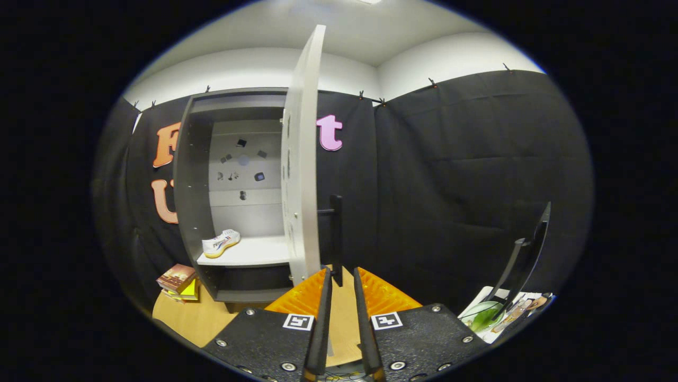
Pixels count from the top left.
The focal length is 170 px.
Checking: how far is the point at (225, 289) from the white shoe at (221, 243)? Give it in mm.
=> Roughly 245 mm.
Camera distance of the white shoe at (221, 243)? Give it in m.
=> Roughly 0.48 m.
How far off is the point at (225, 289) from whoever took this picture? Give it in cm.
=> Roughly 48 cm.
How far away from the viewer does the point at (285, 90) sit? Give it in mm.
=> Roughly 431 mm.
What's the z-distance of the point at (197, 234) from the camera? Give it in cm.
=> Roughly 44 cm.
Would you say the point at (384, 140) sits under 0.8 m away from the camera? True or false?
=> False.
